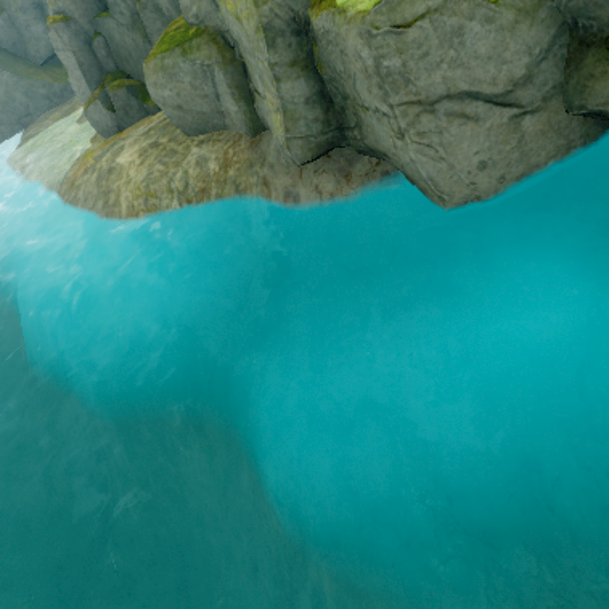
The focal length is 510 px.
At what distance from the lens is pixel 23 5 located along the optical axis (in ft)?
97.6

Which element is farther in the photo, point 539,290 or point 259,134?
point 259,134

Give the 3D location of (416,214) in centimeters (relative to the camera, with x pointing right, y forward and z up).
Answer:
(232, 1053, 192)

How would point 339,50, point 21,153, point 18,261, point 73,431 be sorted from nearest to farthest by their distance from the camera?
point 339,50 < point 73,431 < point 18,261 < point 21,153

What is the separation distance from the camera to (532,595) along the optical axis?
932cm

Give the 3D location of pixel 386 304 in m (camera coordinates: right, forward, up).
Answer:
(1.61, 10.36, 0.08)

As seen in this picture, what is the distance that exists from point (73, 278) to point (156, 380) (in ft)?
16.5

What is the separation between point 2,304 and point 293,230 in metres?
19.8

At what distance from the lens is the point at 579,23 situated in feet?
25.3

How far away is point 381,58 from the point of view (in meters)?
7.69

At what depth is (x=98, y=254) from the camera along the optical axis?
53.6 feet

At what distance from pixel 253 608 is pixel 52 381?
32.6ft

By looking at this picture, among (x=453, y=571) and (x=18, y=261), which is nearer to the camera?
(x=453, y=571)

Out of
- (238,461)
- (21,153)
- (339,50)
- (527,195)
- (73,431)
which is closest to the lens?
(339,50)

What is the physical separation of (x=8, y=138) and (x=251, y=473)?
29.8m

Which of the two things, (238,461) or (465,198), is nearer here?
(465,198)

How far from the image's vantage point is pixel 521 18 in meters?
7.62

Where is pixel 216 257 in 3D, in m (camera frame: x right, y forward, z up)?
(-2.46, 14.11, 1.37)

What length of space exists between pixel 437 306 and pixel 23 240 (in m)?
18.0

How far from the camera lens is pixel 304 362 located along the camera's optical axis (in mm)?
11317

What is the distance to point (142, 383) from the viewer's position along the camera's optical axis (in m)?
15.5

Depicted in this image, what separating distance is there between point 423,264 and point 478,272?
1062mm

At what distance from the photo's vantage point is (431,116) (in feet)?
27.1
